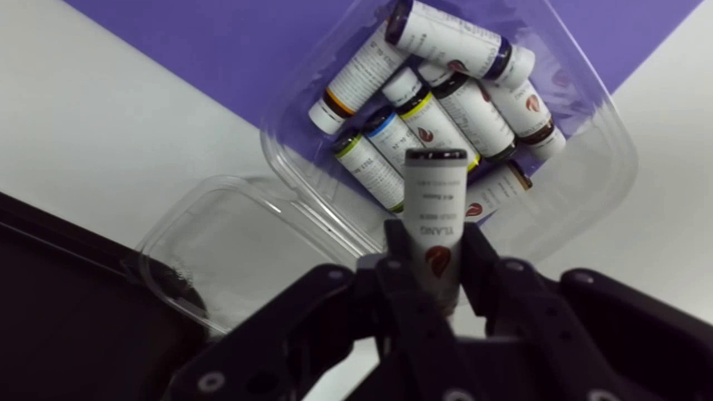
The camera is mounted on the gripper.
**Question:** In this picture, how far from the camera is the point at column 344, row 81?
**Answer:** Around 0.232 m.

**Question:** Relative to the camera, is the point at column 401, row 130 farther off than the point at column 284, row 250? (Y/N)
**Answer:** N.

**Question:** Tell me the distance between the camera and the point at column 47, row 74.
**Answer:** Close to 0.258 m.

